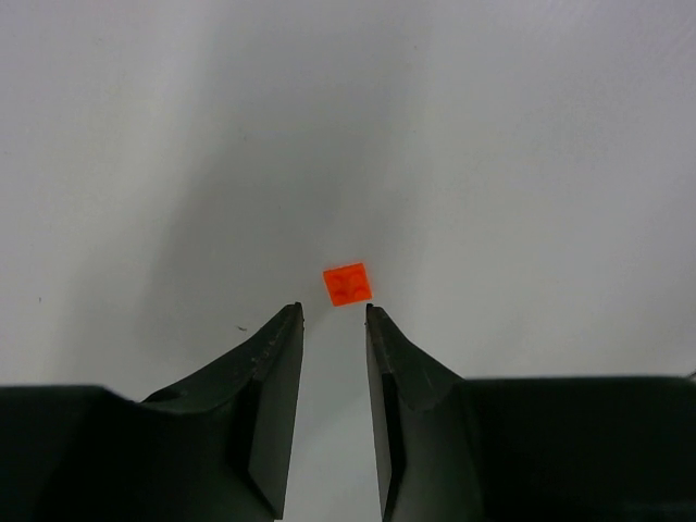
What is the true 3D distance from the surface at (300, 245) to the surface at (407, 309)? -> 0.05 meters.
What is the true 3D distance from the surface at (609, 159) to the surface at (492, 200)? -> 0.04 meters.
What is the true 3D distance from the surface at (523, 152) to the surface at (408, 312)? -> 0.08 meters.
